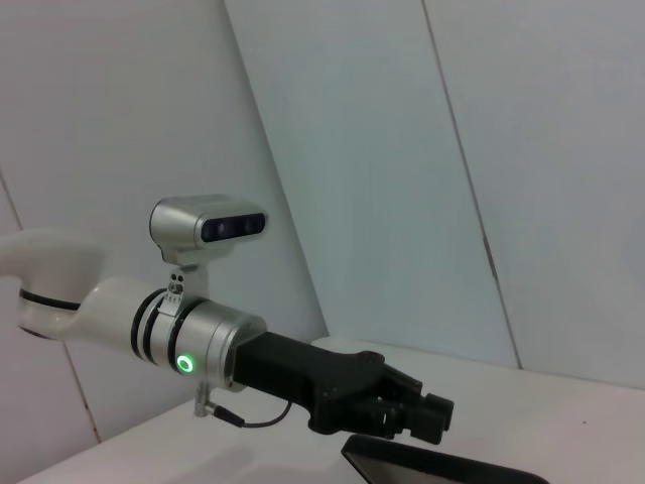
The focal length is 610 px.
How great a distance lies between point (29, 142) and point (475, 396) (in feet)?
2.022

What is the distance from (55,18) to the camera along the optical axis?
782 millimetres

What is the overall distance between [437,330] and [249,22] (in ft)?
1.602

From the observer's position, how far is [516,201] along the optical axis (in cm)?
60.4

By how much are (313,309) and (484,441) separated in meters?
0.454

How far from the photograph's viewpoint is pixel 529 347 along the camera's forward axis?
0.651 meters

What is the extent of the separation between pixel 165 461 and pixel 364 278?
0.341 metres

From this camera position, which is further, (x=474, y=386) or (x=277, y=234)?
(x=277, y=234)

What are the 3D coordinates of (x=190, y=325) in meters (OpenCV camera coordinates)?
(-0.102, 0.060, 0.451)

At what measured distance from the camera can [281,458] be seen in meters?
0.605

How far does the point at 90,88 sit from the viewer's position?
807 mm

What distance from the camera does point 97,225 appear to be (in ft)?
2.685

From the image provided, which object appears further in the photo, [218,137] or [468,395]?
[218,137]

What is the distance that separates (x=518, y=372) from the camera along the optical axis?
65.6 cm

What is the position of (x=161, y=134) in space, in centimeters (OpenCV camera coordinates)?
(-23.3, -15.2, 85.2)

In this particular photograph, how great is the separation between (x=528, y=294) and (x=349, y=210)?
0.278 meters

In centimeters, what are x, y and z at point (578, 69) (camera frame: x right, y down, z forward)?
(21.0, -14.7, 51.8)

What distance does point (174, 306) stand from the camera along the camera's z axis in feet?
1.501

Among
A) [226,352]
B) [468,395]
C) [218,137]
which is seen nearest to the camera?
[226,352]

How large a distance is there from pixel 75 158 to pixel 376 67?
1.340 feet

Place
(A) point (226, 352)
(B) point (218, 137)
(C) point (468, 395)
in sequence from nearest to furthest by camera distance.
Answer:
(A) point (226, 352) < (C) point (468, 395) < (B) point (218, 137)

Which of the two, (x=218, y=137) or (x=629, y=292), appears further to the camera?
(x=218, y=137)

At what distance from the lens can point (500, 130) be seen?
59.5 centimetres
